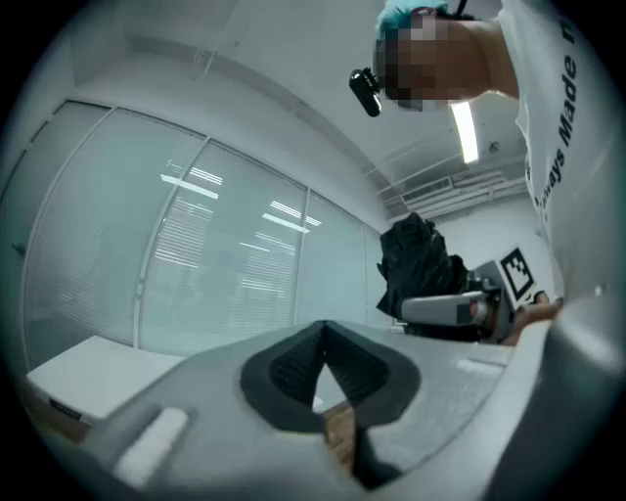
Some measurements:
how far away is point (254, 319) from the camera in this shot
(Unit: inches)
46.7 in
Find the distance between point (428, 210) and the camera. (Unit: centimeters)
284.3 cm
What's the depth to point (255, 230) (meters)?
1.343 m
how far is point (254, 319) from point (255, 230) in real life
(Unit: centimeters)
82.0 cm
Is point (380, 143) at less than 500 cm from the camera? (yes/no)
yes
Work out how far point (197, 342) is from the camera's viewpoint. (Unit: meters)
0.848 m
